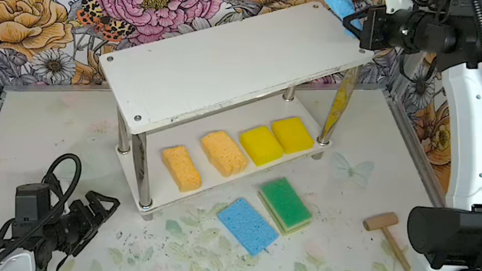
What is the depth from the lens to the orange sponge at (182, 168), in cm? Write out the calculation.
Real size ≈ 12.3 cm
Edge pixels: (170, 145), (194, 191)
Size in the image = sqrt((194 - 170)^2 + (191 - 145)^2) = 52 px
Focal length ≈ 420 px
Distance from the camera = focal length * real size / size in the image = 420 * 12.3 / 52 = 99.3 cm
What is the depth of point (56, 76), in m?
1.26
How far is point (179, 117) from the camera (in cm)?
71.7
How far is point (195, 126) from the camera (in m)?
1.08
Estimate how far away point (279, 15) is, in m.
0.91
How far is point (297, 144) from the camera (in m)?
1.03
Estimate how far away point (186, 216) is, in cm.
97.8
